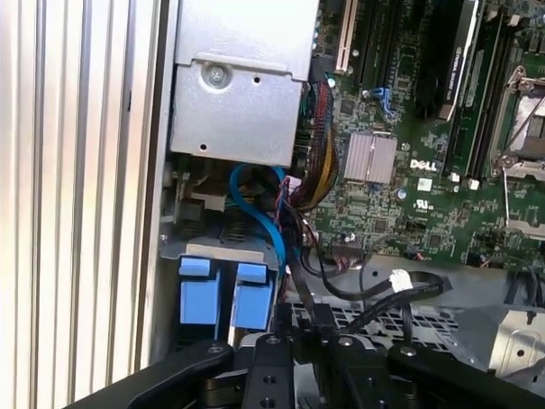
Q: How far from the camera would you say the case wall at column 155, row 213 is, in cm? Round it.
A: 18 centimetres
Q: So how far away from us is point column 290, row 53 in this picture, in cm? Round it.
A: 17 centimetres
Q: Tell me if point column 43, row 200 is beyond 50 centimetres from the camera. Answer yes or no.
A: no
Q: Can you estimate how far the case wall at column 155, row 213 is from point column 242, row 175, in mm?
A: 93 millimetres
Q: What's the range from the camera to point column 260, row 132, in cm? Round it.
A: 18 centimetres
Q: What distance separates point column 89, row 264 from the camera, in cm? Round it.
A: 36 centimetres
